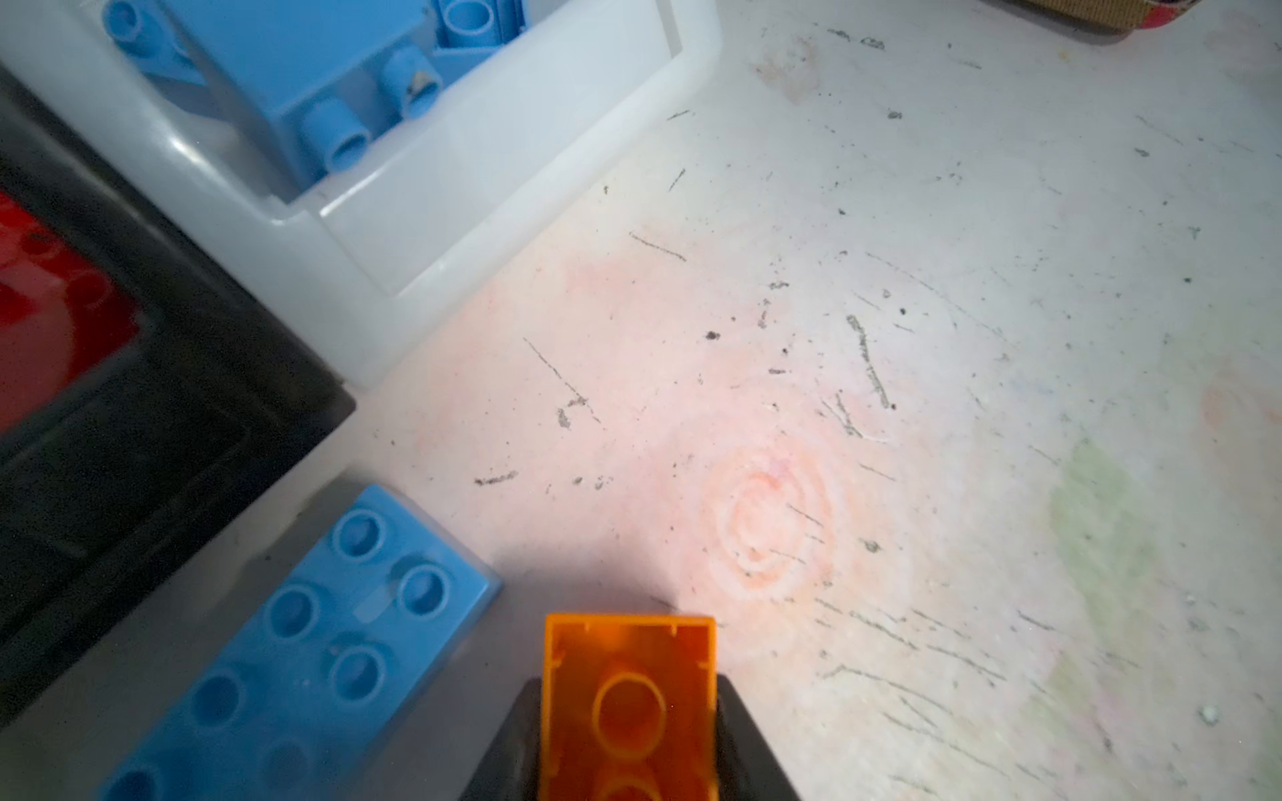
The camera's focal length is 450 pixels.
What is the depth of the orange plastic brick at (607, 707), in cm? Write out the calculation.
True span ≈ 3.0 cm
Edge pixels: (541, 707), (715, 707)
Span in pixels = 715 - 541 = 174 px
Depth = focal length × true span / span in pixels = 450 × 3.0 / 174 = 7.8 cm
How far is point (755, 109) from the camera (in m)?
0.15
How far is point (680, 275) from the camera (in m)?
0.13
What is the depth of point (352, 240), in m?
0.07
